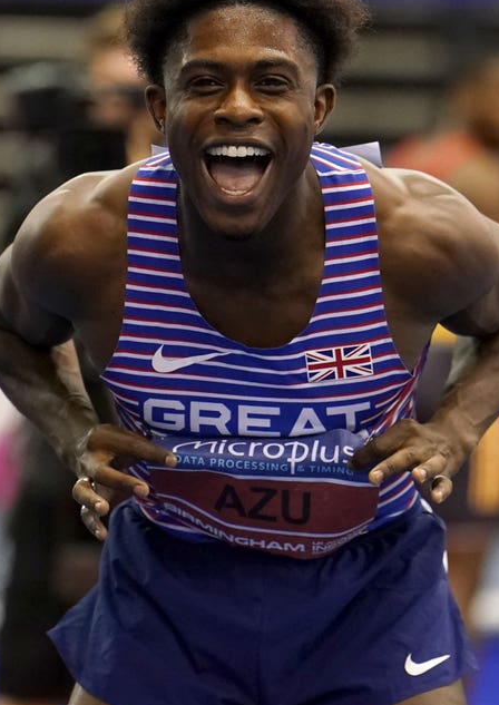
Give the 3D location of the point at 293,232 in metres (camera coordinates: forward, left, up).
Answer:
(4.82, -0.06, 0.16)

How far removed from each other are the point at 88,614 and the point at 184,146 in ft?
3.07

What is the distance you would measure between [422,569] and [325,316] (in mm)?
534

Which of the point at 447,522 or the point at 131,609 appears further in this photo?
the point at 447,522

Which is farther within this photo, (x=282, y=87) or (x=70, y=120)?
(x=70, y=120)

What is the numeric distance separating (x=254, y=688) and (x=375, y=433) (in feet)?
1.26

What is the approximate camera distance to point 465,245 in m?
4.83

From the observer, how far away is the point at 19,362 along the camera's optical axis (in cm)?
525

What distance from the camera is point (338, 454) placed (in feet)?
15.4

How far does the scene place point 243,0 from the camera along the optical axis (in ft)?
15.3

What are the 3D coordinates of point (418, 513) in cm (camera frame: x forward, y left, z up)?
(524, -24, -23)

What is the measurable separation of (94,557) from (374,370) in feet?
8.02

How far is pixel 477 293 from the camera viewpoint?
16.2 feet

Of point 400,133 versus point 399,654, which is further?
point 400,133

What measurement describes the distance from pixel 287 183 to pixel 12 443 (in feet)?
11.5

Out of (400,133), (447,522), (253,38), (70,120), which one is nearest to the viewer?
(253,38)

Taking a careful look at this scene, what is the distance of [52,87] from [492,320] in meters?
2.28

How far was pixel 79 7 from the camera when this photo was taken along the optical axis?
71.6 feet

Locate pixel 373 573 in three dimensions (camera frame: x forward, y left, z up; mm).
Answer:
(5010, -167, -297)

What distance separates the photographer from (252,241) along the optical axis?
482cm

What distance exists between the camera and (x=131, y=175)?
4991 mm

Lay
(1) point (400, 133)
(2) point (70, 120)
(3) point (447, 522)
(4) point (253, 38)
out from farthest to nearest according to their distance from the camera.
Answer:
(1) point (400, 133) → (3) point (447, 522) → (2) point (70, 120) → (4) point (253, 38)

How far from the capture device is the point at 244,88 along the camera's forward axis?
450cm
